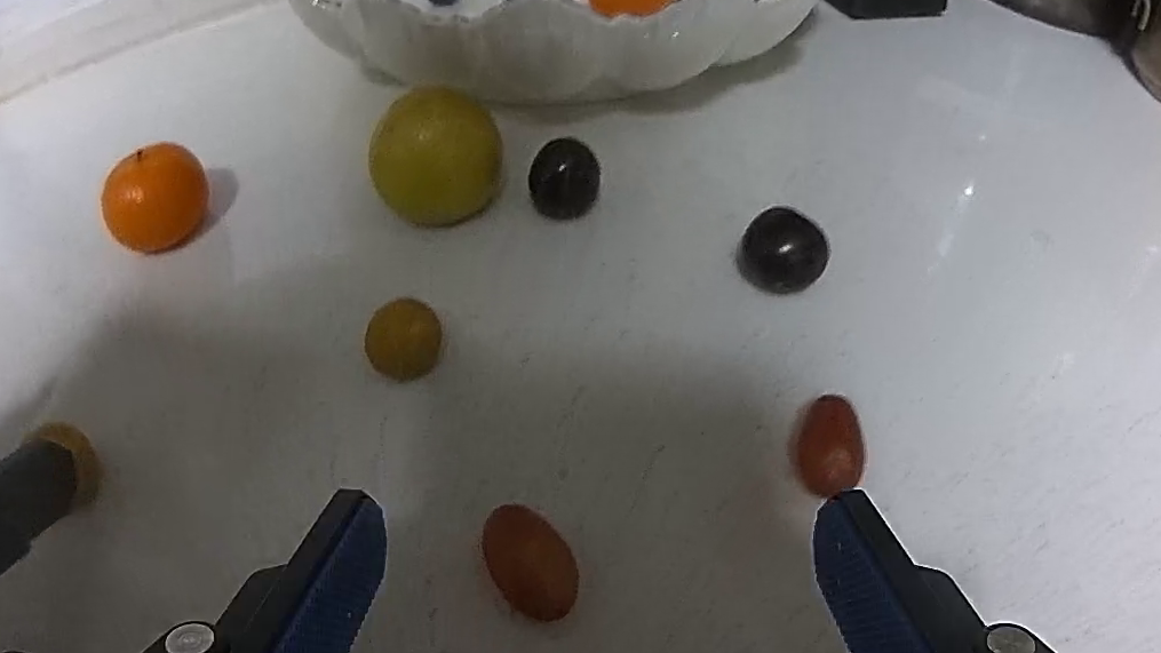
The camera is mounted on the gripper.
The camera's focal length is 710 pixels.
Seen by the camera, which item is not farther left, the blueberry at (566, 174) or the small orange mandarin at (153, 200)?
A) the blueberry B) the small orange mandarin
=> A
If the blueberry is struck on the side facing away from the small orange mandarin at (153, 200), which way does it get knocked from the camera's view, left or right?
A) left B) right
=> A
